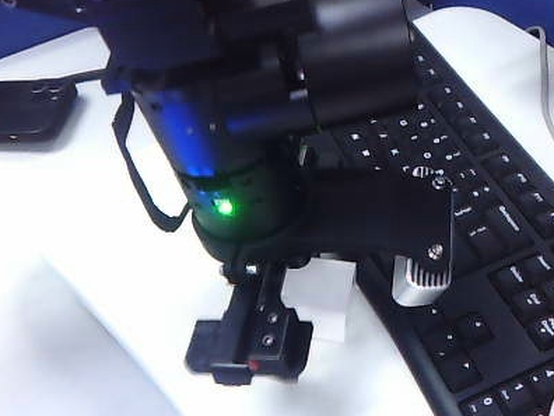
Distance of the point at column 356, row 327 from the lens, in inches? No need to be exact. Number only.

16

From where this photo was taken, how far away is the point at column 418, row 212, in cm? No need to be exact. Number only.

31

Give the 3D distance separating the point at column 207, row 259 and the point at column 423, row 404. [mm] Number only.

180

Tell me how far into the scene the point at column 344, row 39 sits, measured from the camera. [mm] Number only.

248

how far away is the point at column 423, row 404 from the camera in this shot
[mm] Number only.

367

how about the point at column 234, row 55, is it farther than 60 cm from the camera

no

